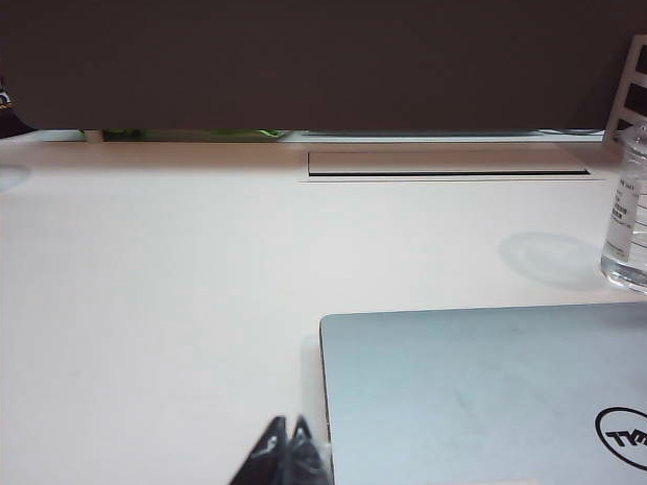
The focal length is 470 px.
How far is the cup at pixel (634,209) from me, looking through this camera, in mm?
363

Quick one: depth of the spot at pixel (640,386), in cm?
27.3

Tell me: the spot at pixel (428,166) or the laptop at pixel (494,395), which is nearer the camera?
laptop at pixel (494,395)

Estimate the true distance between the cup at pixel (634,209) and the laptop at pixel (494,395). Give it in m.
0.207

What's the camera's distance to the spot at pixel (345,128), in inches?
27.9

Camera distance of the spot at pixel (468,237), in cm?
47.1

